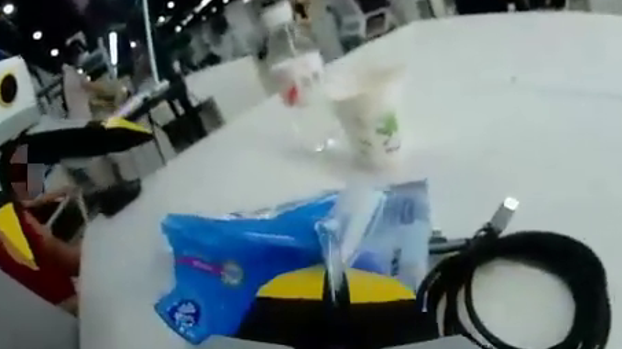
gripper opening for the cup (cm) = 5.4
